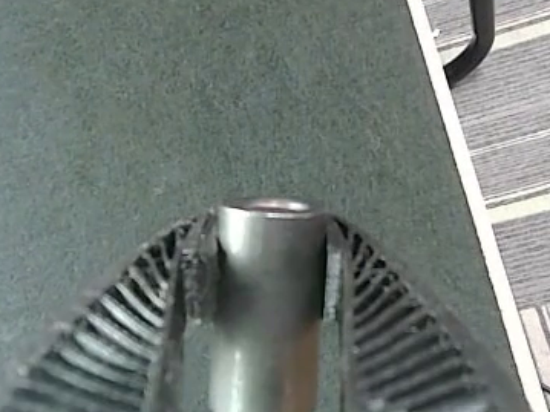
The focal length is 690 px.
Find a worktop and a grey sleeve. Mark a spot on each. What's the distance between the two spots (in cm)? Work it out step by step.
Worktop: pixel (25, 150), depth ≈ 28.6 cm
Grey sleeve: pixel (265, 313), depth ≈ 12.5 cm
Difference in the image plane ≈ 10.4 cm
Depth difference = 28.6 - 12.5 = 16.1 cm
Straight-line distance = √(difference in the image plane² + depth difference²) = √(10.4² + 16.1²) = 19.2 cm
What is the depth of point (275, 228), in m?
0.123
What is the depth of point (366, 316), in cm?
10.4
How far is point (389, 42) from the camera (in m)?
0.265
